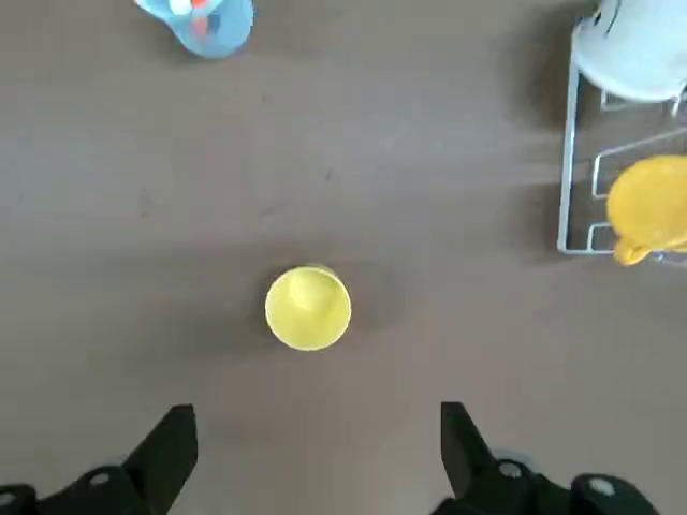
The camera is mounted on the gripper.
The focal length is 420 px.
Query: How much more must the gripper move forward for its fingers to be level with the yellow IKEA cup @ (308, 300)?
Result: 0.272 m
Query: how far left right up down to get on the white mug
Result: 0.216 m right and 0.191 m up
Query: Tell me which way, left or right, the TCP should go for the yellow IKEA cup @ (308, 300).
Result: left
